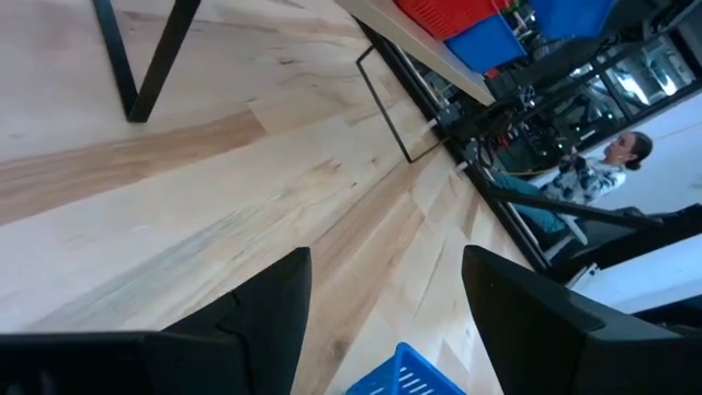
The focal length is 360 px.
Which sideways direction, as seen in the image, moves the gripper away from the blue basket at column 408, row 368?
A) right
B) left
B
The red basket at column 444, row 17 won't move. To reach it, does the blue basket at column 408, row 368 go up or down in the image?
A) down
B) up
B
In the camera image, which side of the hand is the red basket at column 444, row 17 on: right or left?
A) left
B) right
B
